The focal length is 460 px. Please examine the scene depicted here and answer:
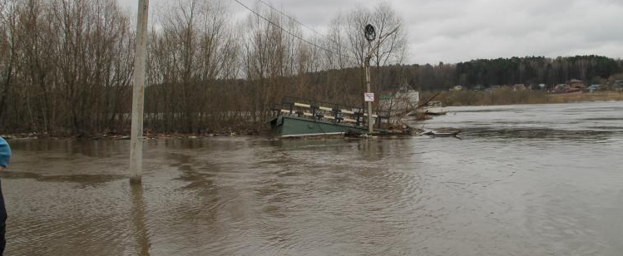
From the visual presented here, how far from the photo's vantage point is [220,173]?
11.3 m

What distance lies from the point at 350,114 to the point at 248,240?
1827 cm

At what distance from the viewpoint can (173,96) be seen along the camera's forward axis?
29179 millimetres

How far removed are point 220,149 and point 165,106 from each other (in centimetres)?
1282

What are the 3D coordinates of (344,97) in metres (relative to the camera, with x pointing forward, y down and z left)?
(31.66, -2.11, -2.32)

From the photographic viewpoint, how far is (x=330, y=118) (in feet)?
75.7

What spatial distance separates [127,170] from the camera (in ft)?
39.3

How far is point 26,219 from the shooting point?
6970 mm

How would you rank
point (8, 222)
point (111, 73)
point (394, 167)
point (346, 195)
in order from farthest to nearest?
point (111, 73) > point (394, 167) > point (346, 195) > point (8, 222)

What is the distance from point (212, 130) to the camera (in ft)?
95.0

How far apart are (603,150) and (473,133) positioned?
9.81m

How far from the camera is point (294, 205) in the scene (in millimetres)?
7503

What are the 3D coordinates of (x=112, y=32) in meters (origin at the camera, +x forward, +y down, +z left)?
(28.12, -5.86, 12.22)

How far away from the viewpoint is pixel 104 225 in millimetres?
6428

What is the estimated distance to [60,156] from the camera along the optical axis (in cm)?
1616

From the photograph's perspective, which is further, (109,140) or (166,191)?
(109,140)

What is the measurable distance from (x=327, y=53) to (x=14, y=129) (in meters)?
21.6

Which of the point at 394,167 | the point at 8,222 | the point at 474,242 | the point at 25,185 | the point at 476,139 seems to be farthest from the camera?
the point at 476,139

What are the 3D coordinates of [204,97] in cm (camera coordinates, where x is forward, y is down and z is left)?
(2892, -192, 679)

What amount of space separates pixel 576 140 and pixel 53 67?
28.0 m

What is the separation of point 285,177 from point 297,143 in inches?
371

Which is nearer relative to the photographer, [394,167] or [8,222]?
[8,222]

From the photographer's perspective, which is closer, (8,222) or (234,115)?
(8,222)
